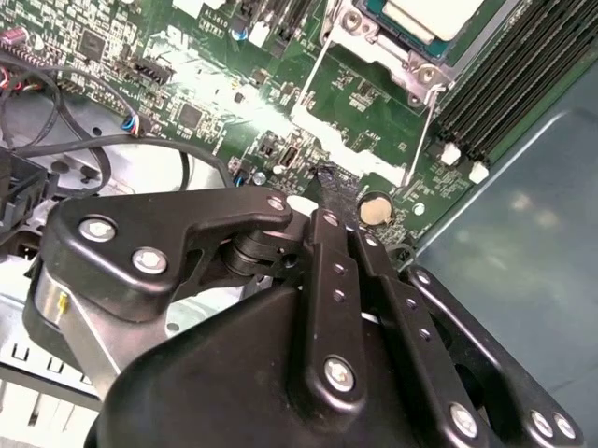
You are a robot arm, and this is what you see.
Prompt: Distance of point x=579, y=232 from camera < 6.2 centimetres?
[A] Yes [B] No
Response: [B]

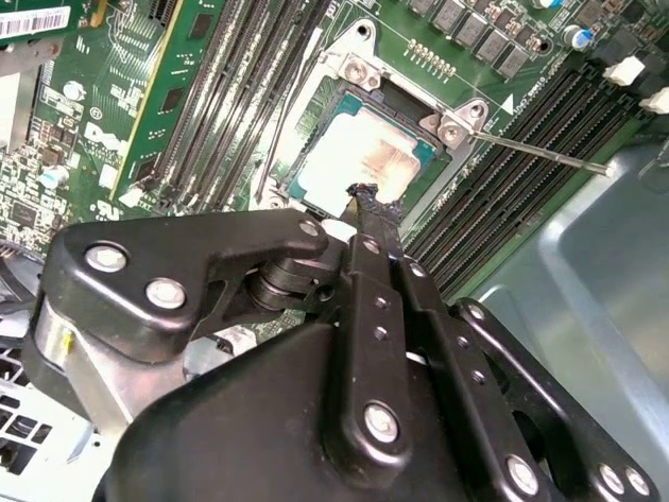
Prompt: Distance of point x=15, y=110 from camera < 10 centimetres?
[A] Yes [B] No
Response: [B]

